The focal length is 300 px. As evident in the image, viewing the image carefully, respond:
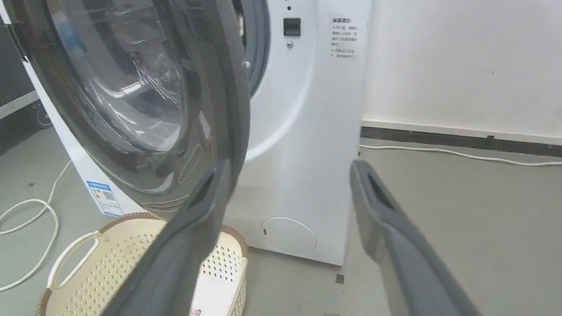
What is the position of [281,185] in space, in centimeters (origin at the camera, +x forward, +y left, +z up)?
(51.8, -0.1, -4.8)

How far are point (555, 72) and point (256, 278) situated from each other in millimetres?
935

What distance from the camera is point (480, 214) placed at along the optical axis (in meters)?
0.731

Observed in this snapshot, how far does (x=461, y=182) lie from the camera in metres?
0.828

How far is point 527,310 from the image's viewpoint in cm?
53.6

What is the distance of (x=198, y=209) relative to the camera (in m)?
0.088

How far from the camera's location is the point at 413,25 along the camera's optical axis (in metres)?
0.791

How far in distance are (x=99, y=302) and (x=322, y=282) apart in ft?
1.405

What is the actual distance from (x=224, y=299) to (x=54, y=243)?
0.479 meters

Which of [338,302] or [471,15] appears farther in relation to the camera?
[471,15]

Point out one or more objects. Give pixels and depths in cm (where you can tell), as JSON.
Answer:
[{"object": "grey gasket", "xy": [260, 26], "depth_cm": 38.6}, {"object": "door", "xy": [137, 69]}, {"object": "cream perforated laundry basket", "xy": [107, 270], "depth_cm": 56.8}]

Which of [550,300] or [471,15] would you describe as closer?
[550,300]

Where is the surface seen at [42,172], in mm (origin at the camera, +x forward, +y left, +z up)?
(991, 810, -49)

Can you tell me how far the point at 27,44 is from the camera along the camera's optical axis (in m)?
0.449

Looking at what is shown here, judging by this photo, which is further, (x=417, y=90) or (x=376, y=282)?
(x=417, y=90)

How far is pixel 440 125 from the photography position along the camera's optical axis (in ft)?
3.039

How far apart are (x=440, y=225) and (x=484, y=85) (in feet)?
1.417

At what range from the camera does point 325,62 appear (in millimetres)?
372
